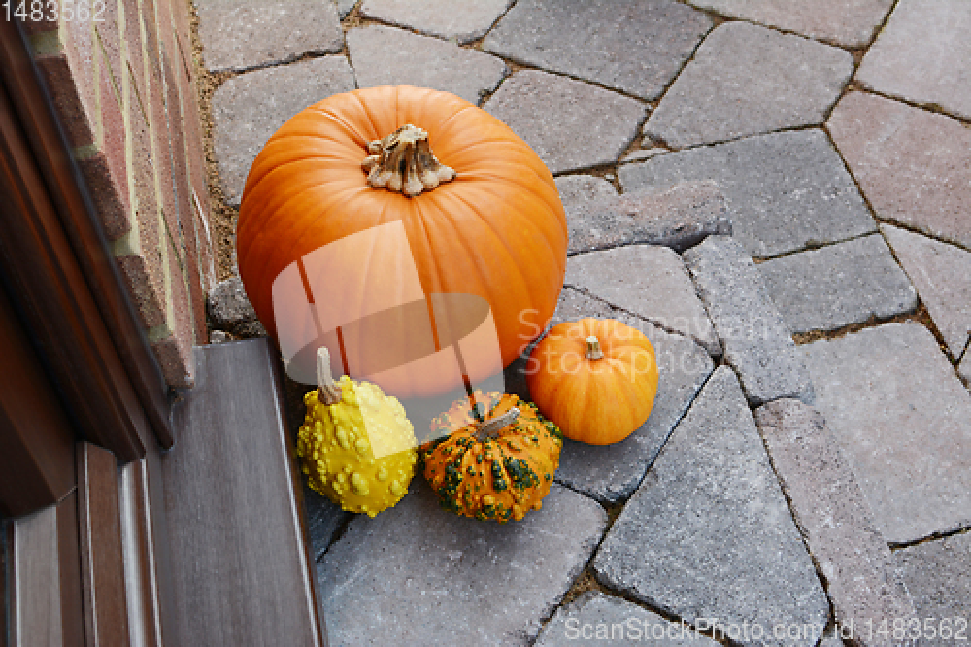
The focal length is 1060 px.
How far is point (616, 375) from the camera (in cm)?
100.3
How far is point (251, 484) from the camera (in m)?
0.893
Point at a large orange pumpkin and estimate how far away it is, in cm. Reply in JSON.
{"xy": [401, 238], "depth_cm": 93.4}
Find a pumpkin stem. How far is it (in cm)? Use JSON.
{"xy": [404, 164], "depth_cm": 94.7}
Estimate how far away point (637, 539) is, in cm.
99.9
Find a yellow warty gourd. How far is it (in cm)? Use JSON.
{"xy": [356, 443], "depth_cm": 90.6}
